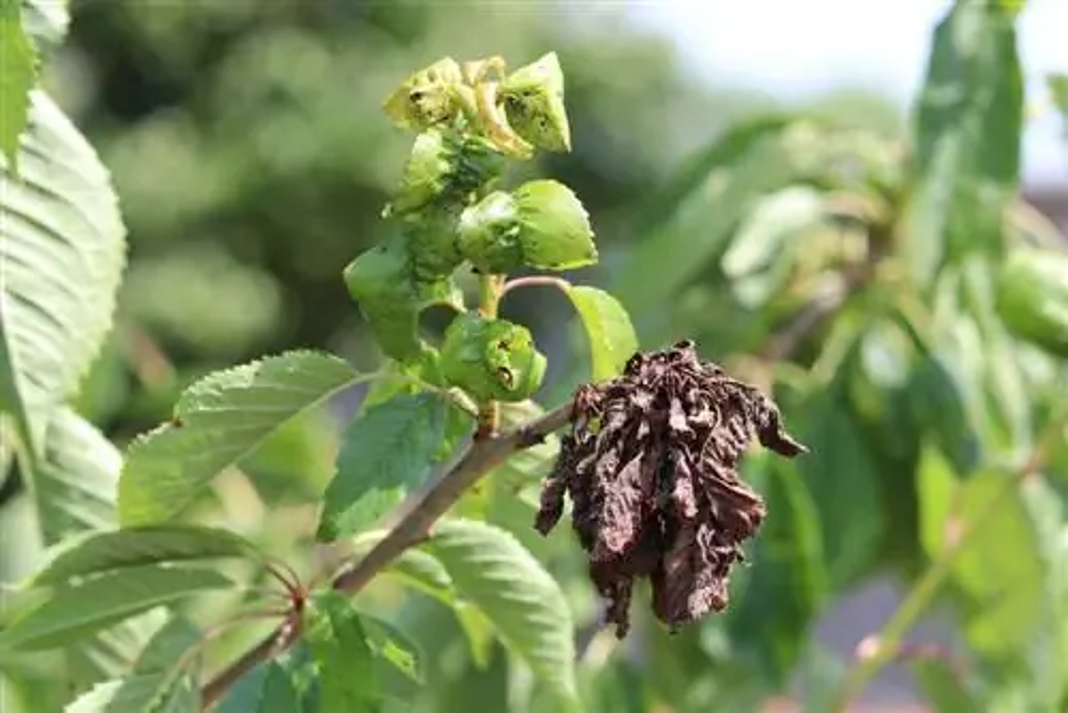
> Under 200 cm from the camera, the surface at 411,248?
yes
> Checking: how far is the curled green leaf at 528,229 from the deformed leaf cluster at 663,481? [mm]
74 mm
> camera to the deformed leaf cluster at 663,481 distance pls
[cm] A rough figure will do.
77 cm
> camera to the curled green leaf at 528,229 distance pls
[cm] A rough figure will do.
81 cm
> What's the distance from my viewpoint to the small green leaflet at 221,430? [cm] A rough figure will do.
88 cm
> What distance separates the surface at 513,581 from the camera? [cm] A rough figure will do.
93 cm
